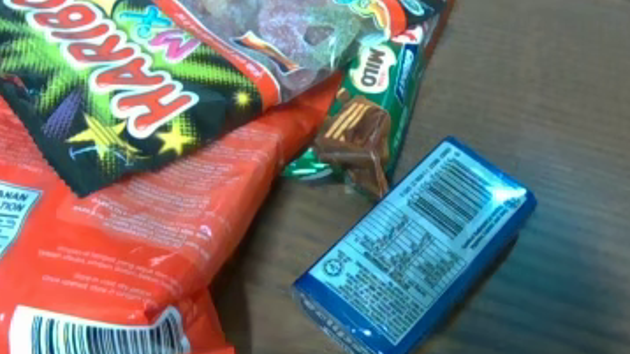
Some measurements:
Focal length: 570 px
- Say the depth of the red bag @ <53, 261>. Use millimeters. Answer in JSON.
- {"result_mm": 149}
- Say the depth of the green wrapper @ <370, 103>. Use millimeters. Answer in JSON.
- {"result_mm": 207}
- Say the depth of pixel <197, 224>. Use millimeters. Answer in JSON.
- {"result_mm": 164}
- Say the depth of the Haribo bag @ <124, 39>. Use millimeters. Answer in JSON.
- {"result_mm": 208}
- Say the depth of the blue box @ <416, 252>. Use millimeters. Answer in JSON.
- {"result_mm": 172}
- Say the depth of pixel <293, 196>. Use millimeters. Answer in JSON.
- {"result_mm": 211}
